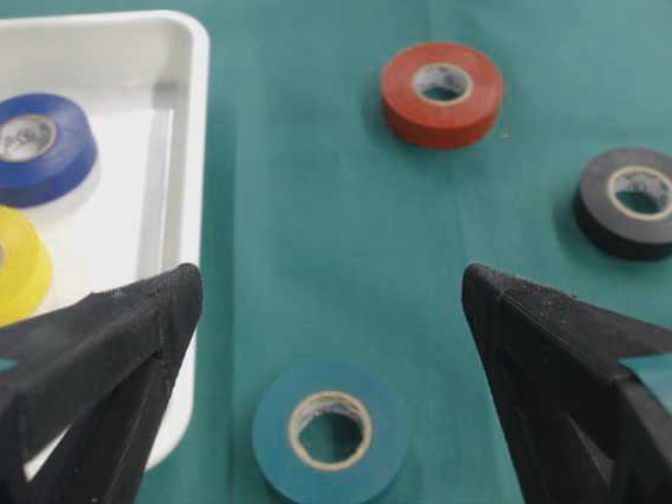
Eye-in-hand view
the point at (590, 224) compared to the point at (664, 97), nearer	point at (590, 224)
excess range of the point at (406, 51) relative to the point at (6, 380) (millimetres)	394
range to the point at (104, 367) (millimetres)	117
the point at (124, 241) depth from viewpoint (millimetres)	427
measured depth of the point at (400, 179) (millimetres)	453
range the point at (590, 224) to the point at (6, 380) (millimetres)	372
